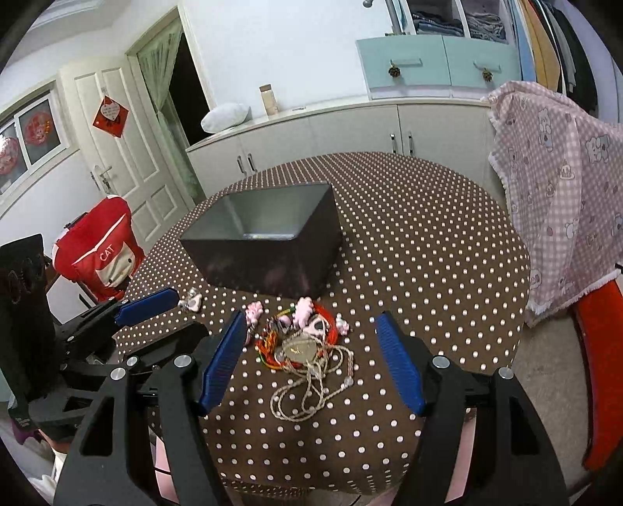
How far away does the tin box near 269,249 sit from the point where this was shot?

7.0 in

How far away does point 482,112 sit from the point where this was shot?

25.0 in

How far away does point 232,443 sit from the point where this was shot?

4.7 in

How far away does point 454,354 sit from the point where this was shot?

5.3 in

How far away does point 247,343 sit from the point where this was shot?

7.2 in

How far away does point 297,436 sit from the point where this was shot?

4.7 in

